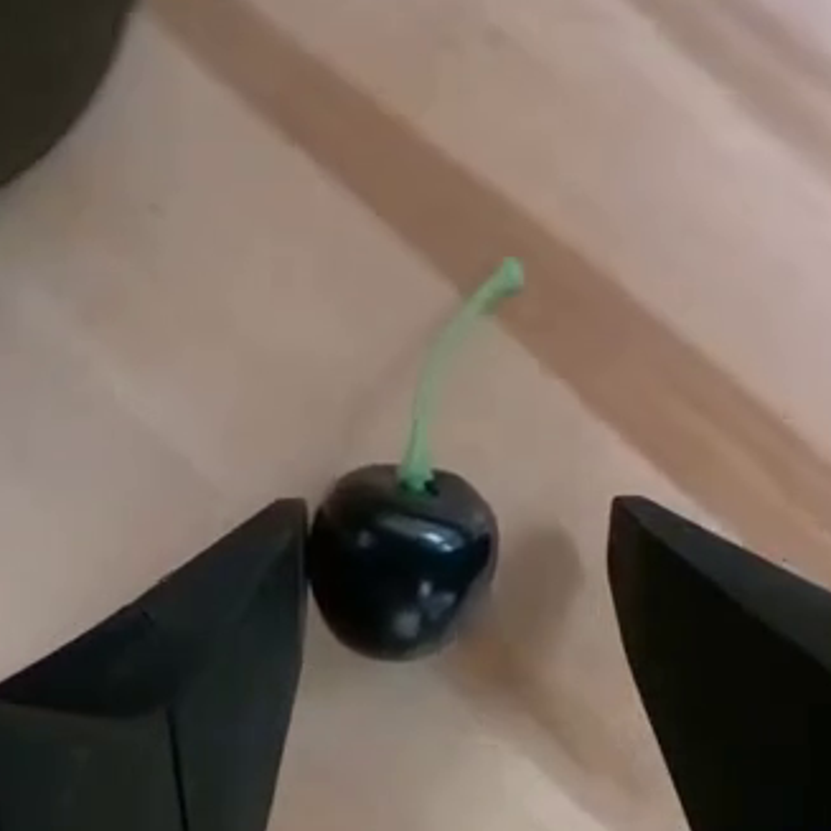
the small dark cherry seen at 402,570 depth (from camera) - 9.8 centimetres
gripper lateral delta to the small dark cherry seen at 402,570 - left: 0.9 centimetres
